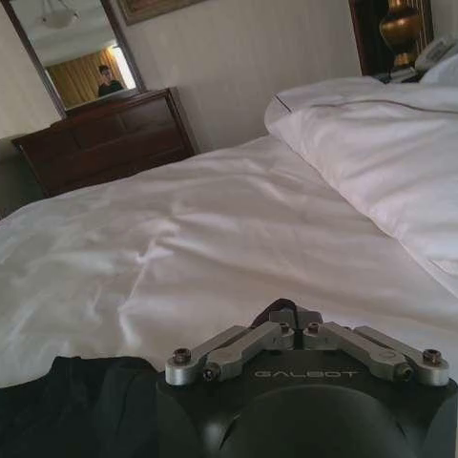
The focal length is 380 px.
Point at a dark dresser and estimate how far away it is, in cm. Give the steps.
Location: (125, 137)
Edge pixels: (32, 166), (181, 119)
Apparent span = √((181 − 32)² + (166 − 119)²) = 156 px
Physical span ≈ 111.7 cm
Distance from the camera = focal length × physical span ÷ apparent span = 380 × 111.7 ÷ 156 = 272.1 cm
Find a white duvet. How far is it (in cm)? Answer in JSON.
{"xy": [147, 262], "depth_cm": 61.0}
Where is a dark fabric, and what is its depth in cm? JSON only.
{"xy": [92, 407], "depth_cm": 34.2}
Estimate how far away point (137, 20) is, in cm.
281.9
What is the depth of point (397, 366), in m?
0.117
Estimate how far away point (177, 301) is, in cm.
47.2
